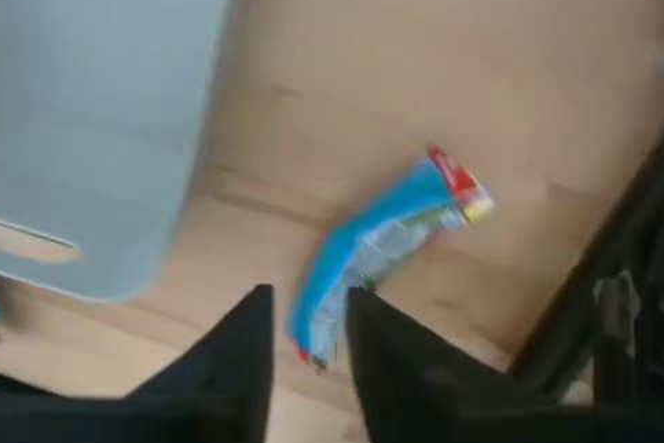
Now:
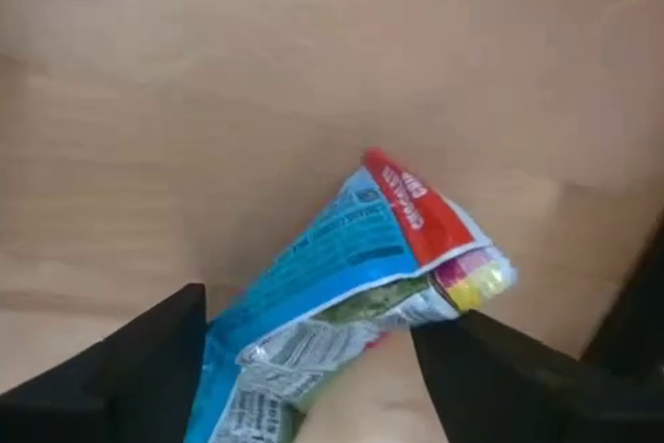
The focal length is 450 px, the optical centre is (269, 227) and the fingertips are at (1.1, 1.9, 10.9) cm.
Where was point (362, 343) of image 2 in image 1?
[419, 240]
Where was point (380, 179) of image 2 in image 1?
[434, 159]
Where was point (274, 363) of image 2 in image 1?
[373, 246]
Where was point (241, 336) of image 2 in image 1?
[359, 227]
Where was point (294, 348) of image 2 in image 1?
[385, 239]
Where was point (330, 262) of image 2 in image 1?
[408, 194]
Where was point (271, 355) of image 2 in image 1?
[373, 241]
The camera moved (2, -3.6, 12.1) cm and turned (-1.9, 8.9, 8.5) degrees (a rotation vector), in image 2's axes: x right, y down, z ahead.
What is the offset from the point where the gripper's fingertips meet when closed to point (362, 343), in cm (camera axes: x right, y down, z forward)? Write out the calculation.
In image 1: (419, 240)
Lens distortion: small
Without the rotation = (419, 240) rotated by (1.9, -8.9, -8.5) degrees = (344, 208)
Disparity in y = 208 - 343 = -135 px
Pixels from centre = 208 - 227 = -19 px
Depth = (focal length * move down - pixels from centre * move ahead) / disparity = (450 * (-3.6) - (-19) * 12.1) / (-135) = (-1620 - (-229.9)) / (-135) = -1390.1 / (-135) = 10.3 cm
Right of the camera = (x - centre x) * depth / focal length = (362 - 269) * 10.3 / 450 = 2.1 cm
Down from the camera = (y - centre y) * depth / focal length = (343 - 227) * 10.3 / 450 = 2.7 cm
From the fingertips = (right, down, depth) - fingertips = (2.1, 2.7, 10.3) - (1.1, 1.9, 10.9) = (1.0, 0.8, -0.6) cm
Would the fingertips close on that exact spot? yes
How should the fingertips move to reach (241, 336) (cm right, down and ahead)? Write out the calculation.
In image 1: (359, 227)
Lens distortion: small
Without the rotation = (359, 227) rotated by (1.9, -8.9, -8.5) degrees = (286, 204)
Disparity in y = 204 - 336 = -132 px
Pixels from centre = 204 - 227 = -23 px
Depth = (focal length * move down - pixels from centre * move ahead) / disparity = (450 * (-3.6) - (-23) * 12.1) / (-132) = (-1620 - (-278.3)) / (-132) = -1341.7 / (-132) = 10.2 cm
Right of the camera = (x - centre x) * depth / focal length = (241 - 269) * 10.2 / 450 = -0.6 cm
Down from the camera = (y - centre y) * depth / focal length = (336 - 227) * 10.2 / 450 = 2.5 cm
From the fingertips = (right, down, depth) - fingertips = (-0.6, 2.5, 10.2) - (1.1, 1.9, 10.9) = (-1.7, 0.6, -0.7) cm
Would the fingertips close on that exact spot? yes
